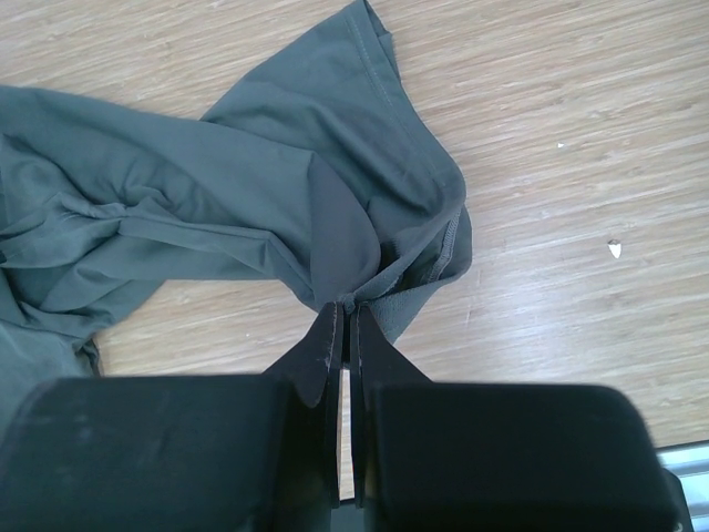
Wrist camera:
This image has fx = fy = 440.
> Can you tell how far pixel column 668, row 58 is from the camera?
328 mm
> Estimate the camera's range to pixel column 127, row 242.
357 mm
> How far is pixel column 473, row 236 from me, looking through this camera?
343 mm
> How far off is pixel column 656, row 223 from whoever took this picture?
324 mm
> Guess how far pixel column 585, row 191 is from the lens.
332 mm
